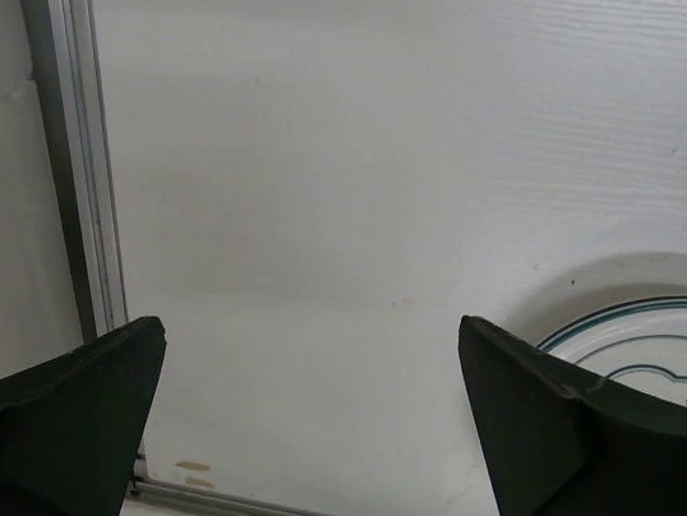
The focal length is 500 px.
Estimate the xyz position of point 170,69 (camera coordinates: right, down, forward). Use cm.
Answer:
(-10.4, -11.3, 29.9)

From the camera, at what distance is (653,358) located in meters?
0.32

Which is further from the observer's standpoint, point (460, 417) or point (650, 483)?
point (460, 417)

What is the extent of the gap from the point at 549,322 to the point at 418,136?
0.14 m

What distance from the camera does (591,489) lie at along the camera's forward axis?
0.08 m

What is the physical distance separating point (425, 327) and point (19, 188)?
321 mm

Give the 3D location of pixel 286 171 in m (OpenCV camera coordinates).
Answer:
(-0.036, -0.053, 0.312)

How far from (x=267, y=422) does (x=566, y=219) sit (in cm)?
26.1

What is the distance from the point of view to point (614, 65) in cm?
26.3

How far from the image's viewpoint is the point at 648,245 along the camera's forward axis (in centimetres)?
29.4

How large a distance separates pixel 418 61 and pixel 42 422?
0.25 meters

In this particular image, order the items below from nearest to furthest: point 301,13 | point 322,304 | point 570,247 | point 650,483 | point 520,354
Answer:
point 650,483 → point 520,354 → point 301,13 → point 570,247 → point 322,304

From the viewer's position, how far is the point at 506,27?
264 mm

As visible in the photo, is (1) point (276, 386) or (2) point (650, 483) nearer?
(2) point (650, 483)

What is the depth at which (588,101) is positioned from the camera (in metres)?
0.27

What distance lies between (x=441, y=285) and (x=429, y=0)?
0.538ft

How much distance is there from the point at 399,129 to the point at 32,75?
27.9cm

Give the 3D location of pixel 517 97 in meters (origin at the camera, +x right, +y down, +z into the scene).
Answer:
(0.094, -0.087, 0.276)

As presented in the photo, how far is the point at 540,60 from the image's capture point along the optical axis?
267 mm

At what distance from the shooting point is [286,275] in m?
0.34

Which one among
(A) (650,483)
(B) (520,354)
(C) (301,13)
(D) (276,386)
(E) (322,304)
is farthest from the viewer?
(D) (276,386)

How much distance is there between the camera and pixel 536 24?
26.2 centimetres

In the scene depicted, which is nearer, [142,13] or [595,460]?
[595,460]
